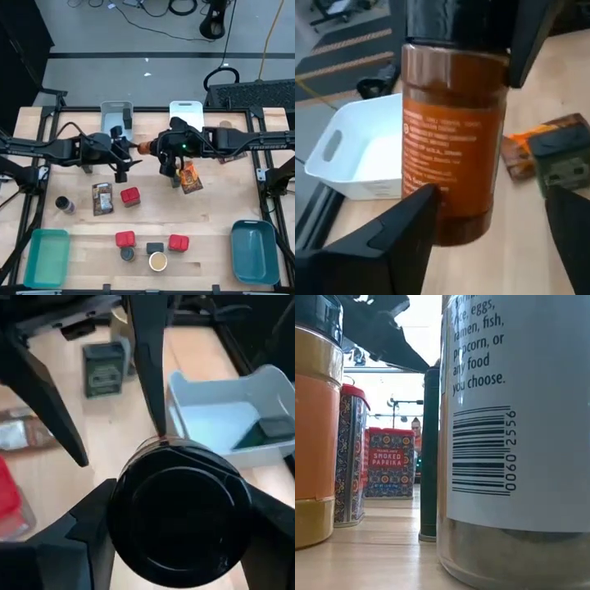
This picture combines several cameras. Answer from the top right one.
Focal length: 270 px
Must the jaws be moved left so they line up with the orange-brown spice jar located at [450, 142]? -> Yes.
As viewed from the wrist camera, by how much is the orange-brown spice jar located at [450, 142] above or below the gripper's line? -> Up 1.0 inches.
